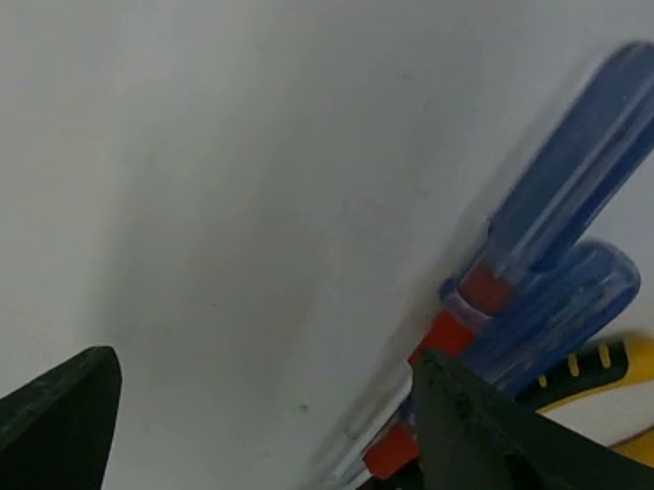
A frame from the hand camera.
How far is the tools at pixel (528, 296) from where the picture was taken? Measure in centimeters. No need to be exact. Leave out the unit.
19

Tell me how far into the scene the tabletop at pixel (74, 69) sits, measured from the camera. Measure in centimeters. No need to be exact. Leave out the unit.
18

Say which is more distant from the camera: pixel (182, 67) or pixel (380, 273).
pixel (380, 273)

